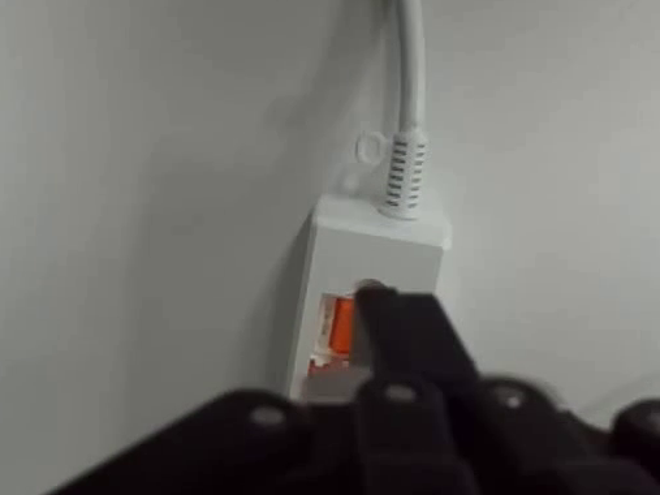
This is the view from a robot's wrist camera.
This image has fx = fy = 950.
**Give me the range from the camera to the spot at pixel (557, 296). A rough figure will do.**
That's 15 inches.

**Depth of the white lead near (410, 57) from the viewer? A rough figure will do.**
About 13 inches.

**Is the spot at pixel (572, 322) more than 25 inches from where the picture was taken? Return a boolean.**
false

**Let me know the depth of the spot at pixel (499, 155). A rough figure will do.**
The depth is 14 inches.

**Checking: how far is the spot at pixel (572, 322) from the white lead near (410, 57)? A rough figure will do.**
5 inches or so.

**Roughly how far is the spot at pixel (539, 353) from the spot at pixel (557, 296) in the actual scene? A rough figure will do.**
About 1 inch, straight-line.

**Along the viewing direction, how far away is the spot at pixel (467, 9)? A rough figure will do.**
It's about 13 inches away.

